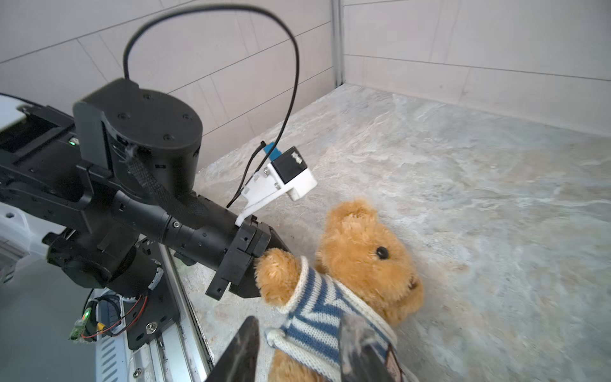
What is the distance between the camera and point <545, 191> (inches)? 13.3 in.
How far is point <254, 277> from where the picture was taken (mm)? 207 mm.
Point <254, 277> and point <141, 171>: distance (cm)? 12.4 cm.
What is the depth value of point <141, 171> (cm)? 14.2 cm.
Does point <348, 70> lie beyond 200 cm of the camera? No.
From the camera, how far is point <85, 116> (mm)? 132 mm.
